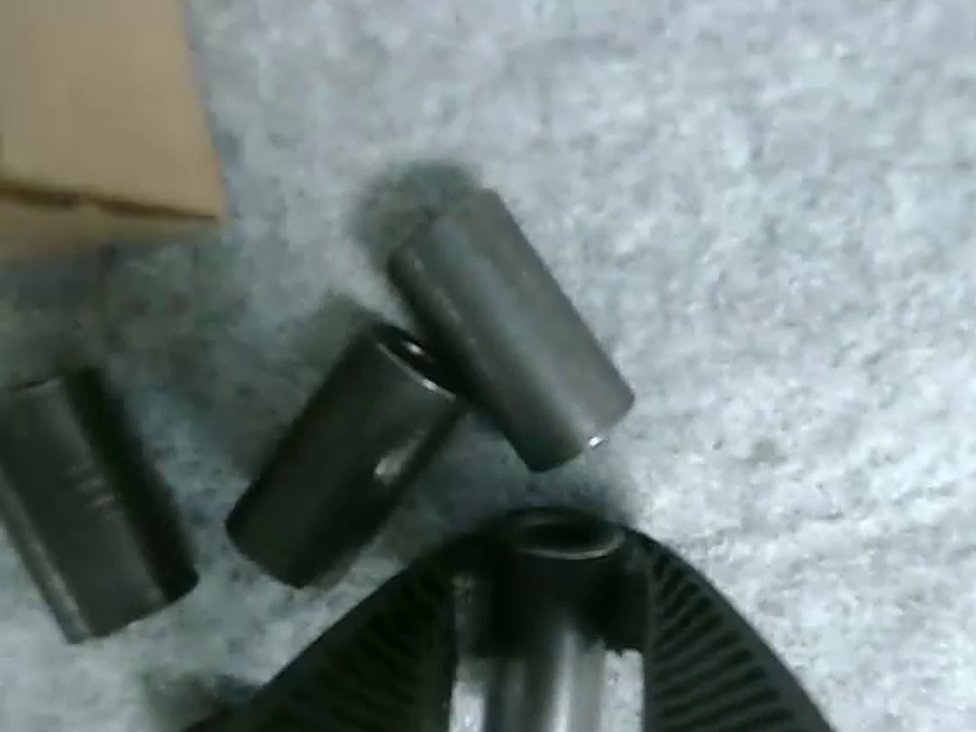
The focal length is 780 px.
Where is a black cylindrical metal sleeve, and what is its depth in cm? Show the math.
Position in the image: (470, 271)
Edge pixels: (433, 219), (588, 447)
Apparent size = sqrt((588 - 433)^2 + (447 - 219)^2) = 276 px
Real size ≈ 3.1 cm
Distance from the camera = focal length * real size / apparent size = 780 * 3.1 / 276 = 8.8 cm
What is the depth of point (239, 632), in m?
0.110
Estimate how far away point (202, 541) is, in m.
0.106
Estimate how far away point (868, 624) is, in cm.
11.0
